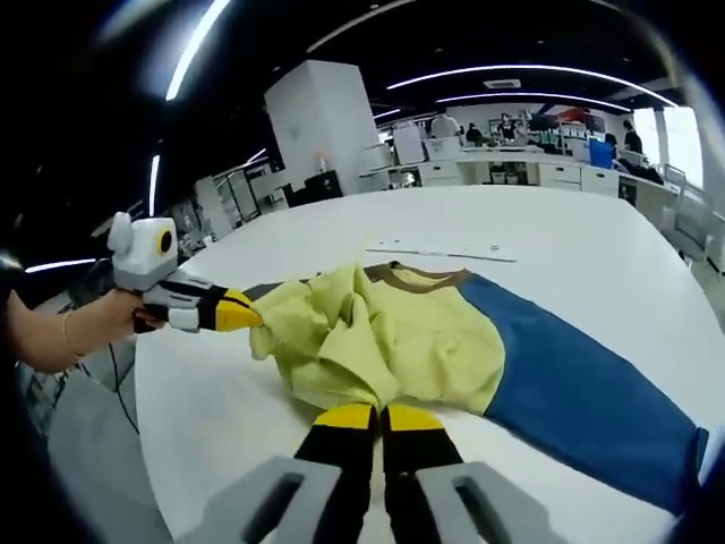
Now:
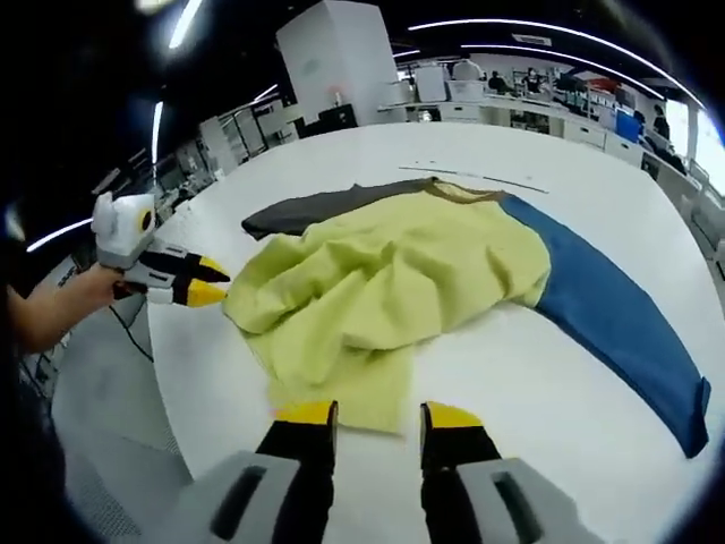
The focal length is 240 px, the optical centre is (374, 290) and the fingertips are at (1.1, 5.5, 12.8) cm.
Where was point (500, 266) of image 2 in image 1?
[450, 366]
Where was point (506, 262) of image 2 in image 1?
[457, 361]
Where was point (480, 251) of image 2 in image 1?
[434, 347]
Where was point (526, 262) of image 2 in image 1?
[477, 360]
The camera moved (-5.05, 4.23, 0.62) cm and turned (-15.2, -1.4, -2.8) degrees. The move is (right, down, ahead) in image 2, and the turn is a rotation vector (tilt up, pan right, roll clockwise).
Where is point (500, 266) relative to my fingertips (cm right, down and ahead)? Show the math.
Match in image 1: (450, 366)
Lens distortion: too large to triangulate
Depth ≈ 18.2 cm
Right of the camera ≈ 10.7 cm
Down from the camera ≈ -2.0 cm
From the fingertips = (right, down, depth) − fingertips = (10.7, -2.0, 18.2) − (1.1, 5.5, 12.8) = (9.6, -7.5, 5.4) cm
Would closing now pinch that exact spot? no
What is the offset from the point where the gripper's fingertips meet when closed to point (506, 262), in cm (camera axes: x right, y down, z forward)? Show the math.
Match in image 1: (457, 361)
Lens distortion: too large to triangulate
Depth ≈ 18.1 cm
Right of the camera ≈ 11.3 cm
Down from the camera ≈ -2.4 cm
From the fingertips = (right, down, depth) − fingertips = (11.3, -2.4, 18.1) − (1.1, 5.5, 12.8) = (10.2, -7.9, 5.3) cm
Would closing now pinch that exact spot? no
